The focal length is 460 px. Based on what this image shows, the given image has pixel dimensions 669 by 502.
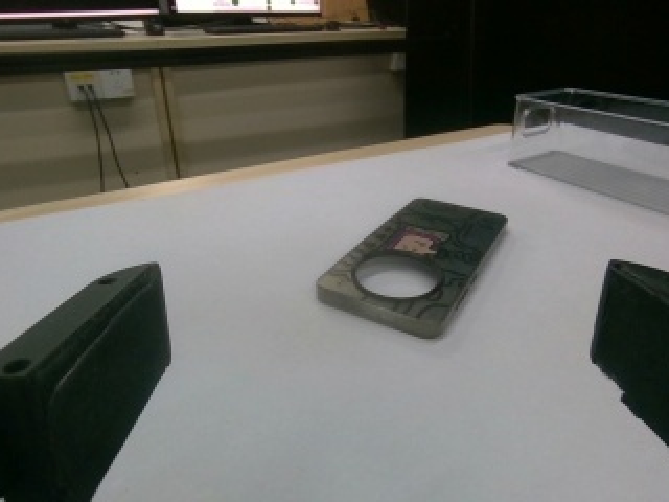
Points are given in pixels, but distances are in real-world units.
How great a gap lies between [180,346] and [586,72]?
1.29m

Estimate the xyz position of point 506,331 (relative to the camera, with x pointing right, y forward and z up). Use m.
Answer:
(0.094, 0.247, -0.044)

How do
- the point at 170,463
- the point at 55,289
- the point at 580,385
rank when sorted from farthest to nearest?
the point at 55,289, the point at 580,385, the point at 170,463

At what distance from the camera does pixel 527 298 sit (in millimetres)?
275

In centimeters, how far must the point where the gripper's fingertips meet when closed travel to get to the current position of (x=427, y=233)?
22.0

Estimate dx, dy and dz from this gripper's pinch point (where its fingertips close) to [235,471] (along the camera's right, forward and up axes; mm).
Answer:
(-48, 60, -77)

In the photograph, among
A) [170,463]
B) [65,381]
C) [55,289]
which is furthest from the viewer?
[55,289]

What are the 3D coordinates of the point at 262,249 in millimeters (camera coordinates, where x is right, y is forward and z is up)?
(-52, 329, 1)

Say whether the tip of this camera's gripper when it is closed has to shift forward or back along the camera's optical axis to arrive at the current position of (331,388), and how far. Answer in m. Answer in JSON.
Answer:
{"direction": "forward", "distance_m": 0.099}

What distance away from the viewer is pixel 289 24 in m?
1.75

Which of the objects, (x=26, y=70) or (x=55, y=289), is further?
(x=26, y=70)

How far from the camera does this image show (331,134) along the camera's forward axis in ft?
5.89

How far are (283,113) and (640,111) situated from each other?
134.3cm

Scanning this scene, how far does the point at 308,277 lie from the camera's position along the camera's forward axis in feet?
0.97

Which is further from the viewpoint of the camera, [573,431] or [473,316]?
[473,316]

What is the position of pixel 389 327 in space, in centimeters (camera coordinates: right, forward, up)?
(3.1, 25.1, -4.2)

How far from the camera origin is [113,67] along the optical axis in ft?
3.98

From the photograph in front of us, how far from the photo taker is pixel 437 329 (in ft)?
0.79

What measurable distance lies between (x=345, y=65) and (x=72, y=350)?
1783mm

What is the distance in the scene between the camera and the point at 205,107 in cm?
148.7

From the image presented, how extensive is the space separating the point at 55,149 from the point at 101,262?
120.1 centimetres

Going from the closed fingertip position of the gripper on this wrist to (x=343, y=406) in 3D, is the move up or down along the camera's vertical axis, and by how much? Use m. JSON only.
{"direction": "down", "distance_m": 0.062}

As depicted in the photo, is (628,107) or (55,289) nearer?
(55,289)

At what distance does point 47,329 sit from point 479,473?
0.533 feet

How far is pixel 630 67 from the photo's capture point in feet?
3.48

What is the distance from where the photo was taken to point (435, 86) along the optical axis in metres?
1.46

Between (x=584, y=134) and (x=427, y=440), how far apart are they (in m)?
0.35
